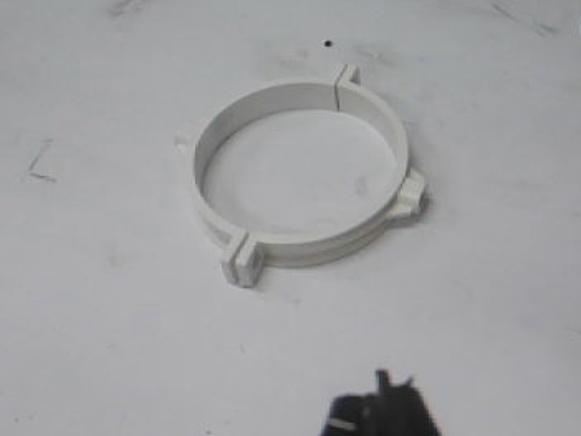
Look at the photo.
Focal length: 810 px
Range to pixel (x=495, y=279)?
Options: 26.8cm | 39.9cm
Answer: 39.9cm
From where the camera stands, is pixel (x=196, y=125) or pixel (x=103, y=368) closer?
Options: pixel (x=196, y=125) | pixel (x=103, y=368)
Answer: pixel (x=103, y=368)
Between pixel (x=495, y=279) and pixel (x=196, y=125), how far is it?
Options: 27.4cm | 18.6cm
Answer: 18.6cm
Taking depth into account, what's the distance between pixel (x=278, y=135) and pixel (x=103, y=368)?
Options: 7.6cm | 36.1cm | 16.6cm
Answer: 16.6cm
Say how far pixel (x=310, y=302) is from pixel (x=460, y=294).
Options: 4.9cm | 7.5cm | 11.4cm
Answer: 7.5cm
Give the depth of pixel (x=278, y=135) relative to the camera.
Options: 141.7cm | 244.2cm | 47.7cm | 82.2cm
Answer: 47.7cm
